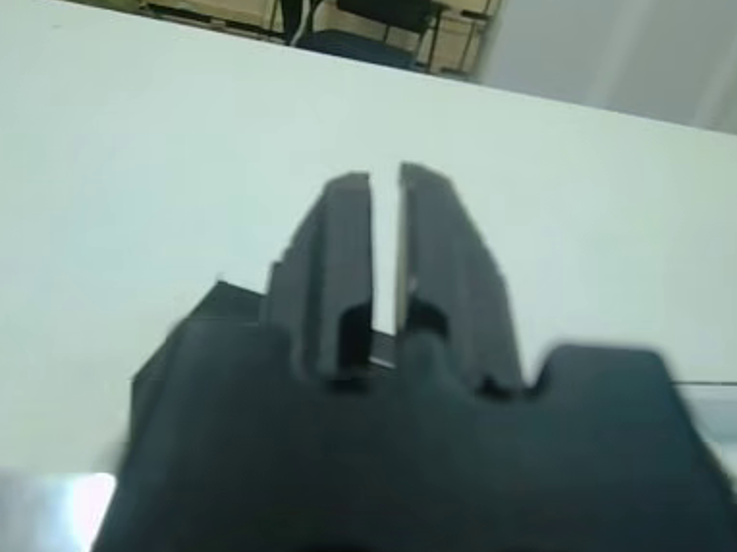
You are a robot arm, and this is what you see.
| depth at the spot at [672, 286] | 0.31 meters |
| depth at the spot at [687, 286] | 0.31 meters |
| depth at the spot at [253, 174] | 0.31 meters |
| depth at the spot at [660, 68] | 2.71 meters |
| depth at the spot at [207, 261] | 0.24 meters |
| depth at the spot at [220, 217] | 0.27 meters |
